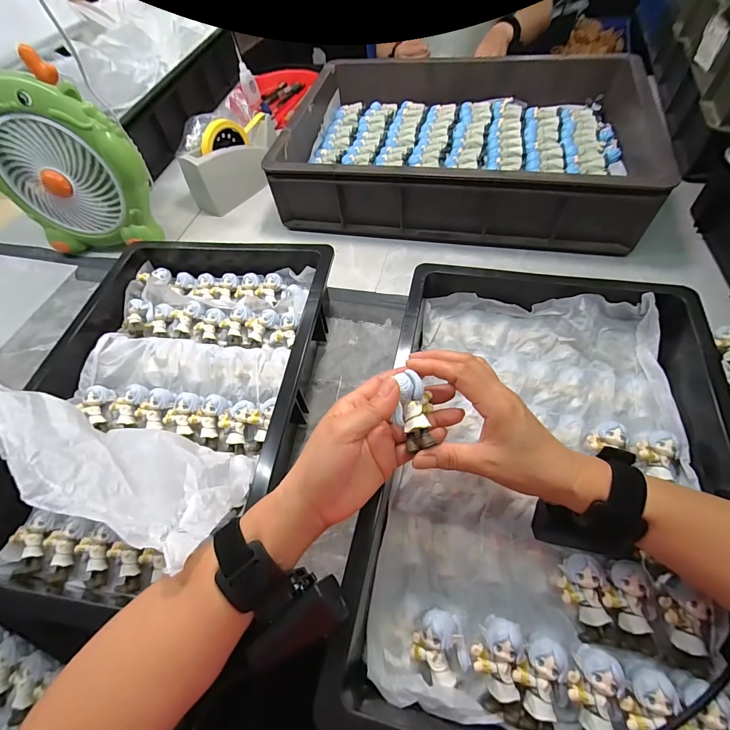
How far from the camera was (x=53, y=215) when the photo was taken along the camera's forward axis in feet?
1.881

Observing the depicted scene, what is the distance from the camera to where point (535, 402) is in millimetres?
406

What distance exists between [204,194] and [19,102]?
0.239 meters

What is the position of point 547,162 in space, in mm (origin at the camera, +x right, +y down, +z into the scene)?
(284, -316, 576)

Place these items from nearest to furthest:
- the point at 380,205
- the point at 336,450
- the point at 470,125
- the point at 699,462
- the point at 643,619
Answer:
the point at 336,450 < the point at 643,619 < the point at 699,462 < the point at 380,205 < the point at 470,125

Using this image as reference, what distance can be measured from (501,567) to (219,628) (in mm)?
231

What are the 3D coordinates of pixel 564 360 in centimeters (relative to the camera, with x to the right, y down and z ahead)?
(23.0, -0.5, 42.8)

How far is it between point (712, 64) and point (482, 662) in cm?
76.4

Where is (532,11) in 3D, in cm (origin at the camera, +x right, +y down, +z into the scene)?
(35.2, -74.5, 78.0)

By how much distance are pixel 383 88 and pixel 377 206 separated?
1.064ft

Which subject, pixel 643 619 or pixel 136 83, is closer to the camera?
pixel 643 619

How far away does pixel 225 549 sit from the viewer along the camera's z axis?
0.243m

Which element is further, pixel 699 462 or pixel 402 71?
pixel 402 71

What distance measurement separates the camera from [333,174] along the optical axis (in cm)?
53.7

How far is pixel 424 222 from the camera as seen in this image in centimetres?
57.4

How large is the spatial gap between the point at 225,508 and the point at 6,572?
0.902 ft

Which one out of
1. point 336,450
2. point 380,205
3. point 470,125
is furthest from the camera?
point 470,125

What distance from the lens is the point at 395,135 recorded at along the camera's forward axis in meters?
0.661

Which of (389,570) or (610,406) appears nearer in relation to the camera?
(389,570)

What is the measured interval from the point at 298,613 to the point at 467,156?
655mm

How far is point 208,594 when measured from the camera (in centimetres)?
22.7

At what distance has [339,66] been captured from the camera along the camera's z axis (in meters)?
0.694

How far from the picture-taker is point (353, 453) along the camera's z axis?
9.90 inches
